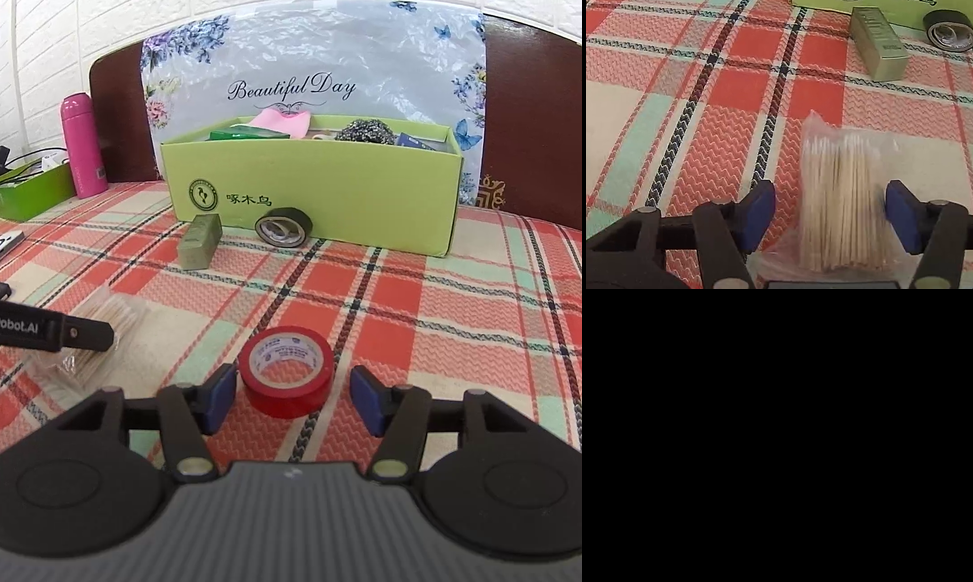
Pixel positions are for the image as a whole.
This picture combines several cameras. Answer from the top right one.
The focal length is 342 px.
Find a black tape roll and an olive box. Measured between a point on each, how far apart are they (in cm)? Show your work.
Black tape roll: pixel (949, 28), depth ≈ 26.3 cm
Olive box: pixel (879, 44), depth ≈ 22.7 cm
Offset in the image plane ≈ 6.8 cm
Depth offset = 26.3 - 22.7 = 3.6 cm
Total distance = √(offset in the image plane² + depth offset²) = √(6.8² + 3.6²) = 7.7 cm
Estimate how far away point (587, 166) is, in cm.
15.3
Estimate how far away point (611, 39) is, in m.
0.224
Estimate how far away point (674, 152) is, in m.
0.172
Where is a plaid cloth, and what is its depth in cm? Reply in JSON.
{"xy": [620, 51], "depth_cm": 21.6}
